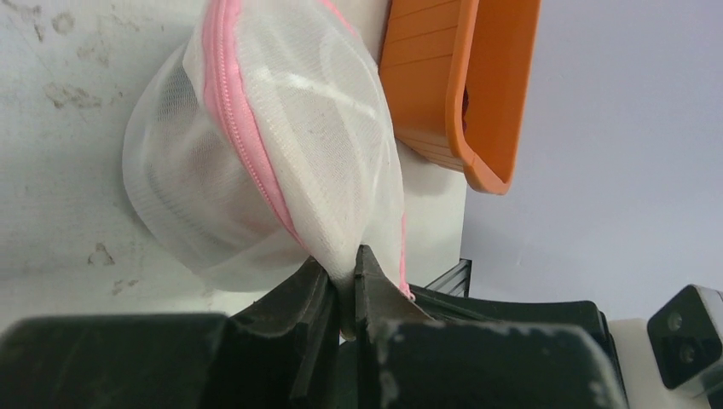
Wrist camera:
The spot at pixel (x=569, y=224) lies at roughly 67.4 cm from the camera.
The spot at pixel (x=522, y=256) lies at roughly 72.6 cm from the camera.
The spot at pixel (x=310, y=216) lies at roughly 10.7 cm from the camera.
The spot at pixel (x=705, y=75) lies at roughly 55.3 cm from the camera.
